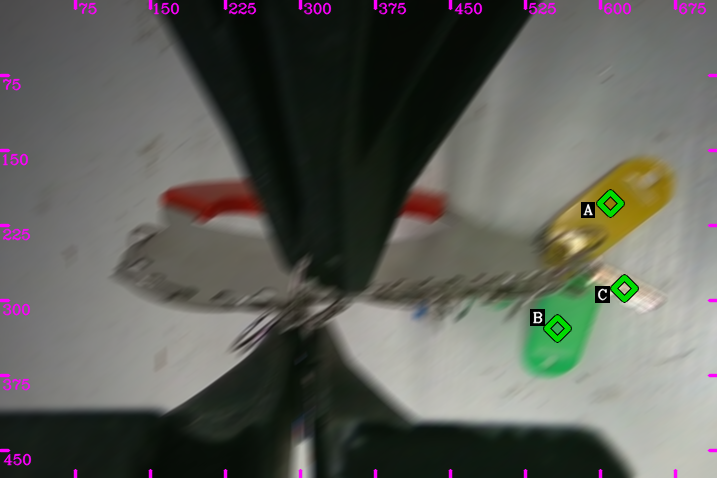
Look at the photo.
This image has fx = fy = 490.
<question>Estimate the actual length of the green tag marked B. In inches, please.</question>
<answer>About 1.7 in.</answer>
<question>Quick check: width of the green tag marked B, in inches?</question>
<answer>About 0.9 in.</answer>
